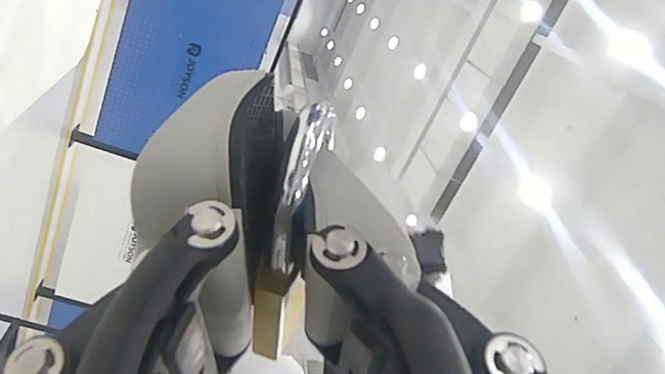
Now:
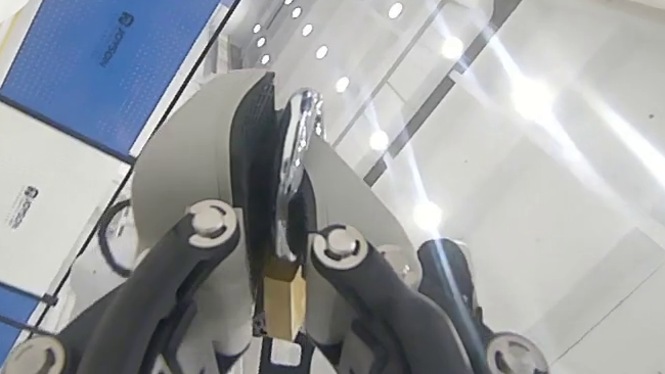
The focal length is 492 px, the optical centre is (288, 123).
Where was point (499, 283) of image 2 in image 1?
[631, 251]
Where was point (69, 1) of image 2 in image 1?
[139, 43]
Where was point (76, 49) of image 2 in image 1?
[154, 86]
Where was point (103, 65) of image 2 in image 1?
[181, 97]
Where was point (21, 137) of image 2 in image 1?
[120, 177]
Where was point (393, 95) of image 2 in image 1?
[476, 72]
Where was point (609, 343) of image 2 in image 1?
out of view
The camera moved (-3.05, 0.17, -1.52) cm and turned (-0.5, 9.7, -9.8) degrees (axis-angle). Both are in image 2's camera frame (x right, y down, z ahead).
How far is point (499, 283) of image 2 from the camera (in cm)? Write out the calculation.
Match in image 1: (631, 251)
Lens distortion: too large to triangulate
Estimated depth ≈ 770.3 cm
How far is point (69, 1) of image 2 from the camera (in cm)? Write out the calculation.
Match in image 1: (139, 43)
Lens distortion: small
With the camera's turn undone = (139, 43) rotated by (0.5, -9.7, 9.8) degrees = (60, 0)
Shift in x = 60 - 69 = -9 px, too small to triangulate
Estimated depth ≈ 296.5 cm
